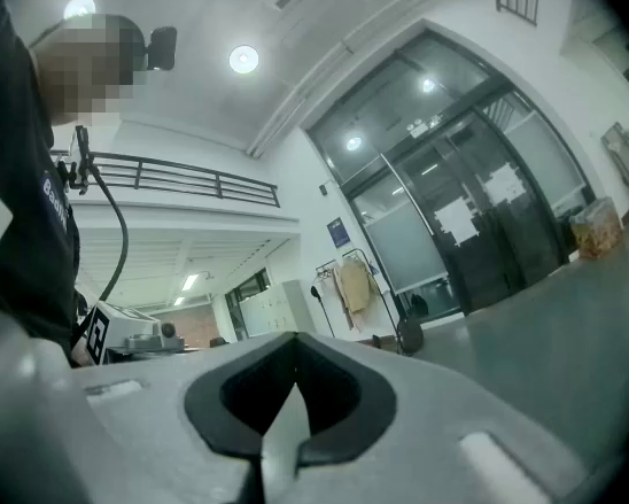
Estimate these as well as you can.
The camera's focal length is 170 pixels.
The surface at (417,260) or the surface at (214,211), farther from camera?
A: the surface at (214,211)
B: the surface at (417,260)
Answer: B
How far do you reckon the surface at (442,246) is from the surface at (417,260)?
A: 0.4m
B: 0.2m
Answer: A
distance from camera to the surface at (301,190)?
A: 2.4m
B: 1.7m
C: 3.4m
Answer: C
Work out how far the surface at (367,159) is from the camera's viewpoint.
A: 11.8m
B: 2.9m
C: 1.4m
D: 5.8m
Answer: B
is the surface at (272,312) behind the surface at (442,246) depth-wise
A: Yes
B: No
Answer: A
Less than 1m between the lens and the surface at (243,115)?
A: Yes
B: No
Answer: B
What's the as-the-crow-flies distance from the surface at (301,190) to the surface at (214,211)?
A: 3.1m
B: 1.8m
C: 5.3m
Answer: B
